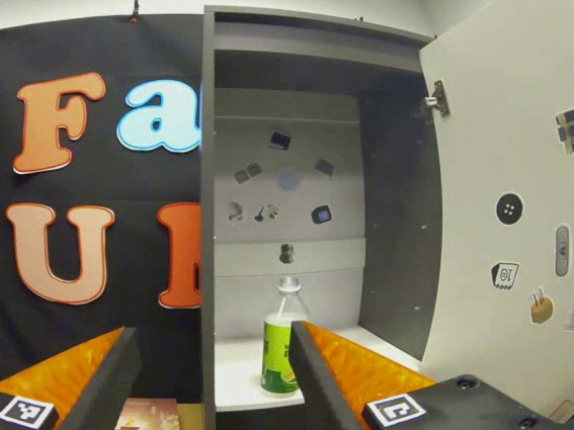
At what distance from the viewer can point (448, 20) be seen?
62.41 inches

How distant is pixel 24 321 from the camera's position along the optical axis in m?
0.68

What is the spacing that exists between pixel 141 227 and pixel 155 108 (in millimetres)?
378

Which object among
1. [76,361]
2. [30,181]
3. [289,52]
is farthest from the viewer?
[30,181]

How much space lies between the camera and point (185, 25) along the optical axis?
82.9 centimetres

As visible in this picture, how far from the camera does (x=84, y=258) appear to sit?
28.71 inches

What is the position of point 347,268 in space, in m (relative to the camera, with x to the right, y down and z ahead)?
(0.146, 0.143, 0.749)

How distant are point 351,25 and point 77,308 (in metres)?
0.98

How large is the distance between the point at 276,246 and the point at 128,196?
0.42m

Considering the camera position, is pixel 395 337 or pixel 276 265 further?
pixel 276 265

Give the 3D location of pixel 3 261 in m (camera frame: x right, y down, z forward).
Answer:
(-0.799, 0.185, 0.664)

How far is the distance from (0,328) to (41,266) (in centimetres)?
33.6

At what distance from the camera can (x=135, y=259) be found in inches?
30.21

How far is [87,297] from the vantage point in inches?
28.77

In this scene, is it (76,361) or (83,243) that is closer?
(76,361)

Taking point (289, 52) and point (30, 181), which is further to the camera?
point (30, 181)

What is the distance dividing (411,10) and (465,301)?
7.199 feet

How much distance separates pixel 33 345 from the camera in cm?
68.6

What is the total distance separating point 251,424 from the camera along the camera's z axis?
418 mm

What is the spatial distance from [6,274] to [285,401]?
84.9cm

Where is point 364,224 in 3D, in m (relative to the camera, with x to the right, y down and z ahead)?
(0.187, 0.027, 0.757)

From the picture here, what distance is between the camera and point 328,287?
0.74 m

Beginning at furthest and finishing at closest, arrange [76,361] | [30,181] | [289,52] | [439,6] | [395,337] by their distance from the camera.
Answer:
[439,6]
[30,181]
[395,337]
[289,52]
[76,361]
